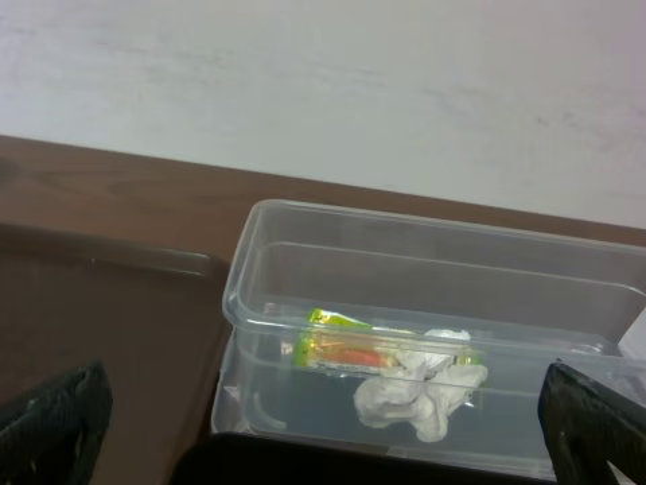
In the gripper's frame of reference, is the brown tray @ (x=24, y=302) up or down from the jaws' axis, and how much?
Down: 11.0 centimeters.
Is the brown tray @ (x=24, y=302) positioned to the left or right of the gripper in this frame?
Left.
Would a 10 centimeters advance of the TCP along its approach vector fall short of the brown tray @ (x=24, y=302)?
Yes
